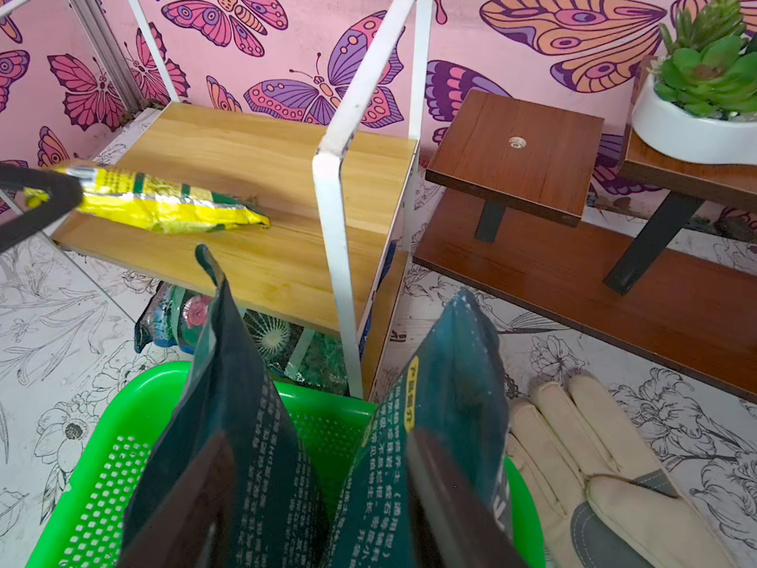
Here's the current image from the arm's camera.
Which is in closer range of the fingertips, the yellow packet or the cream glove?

The yellow packet.

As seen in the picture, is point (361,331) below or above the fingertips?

Above.

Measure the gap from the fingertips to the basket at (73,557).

0.363 meters.

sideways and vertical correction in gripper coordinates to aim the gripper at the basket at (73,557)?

0.205 meters to the left, 0.278 meters down.

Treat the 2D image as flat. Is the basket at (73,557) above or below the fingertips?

Below.

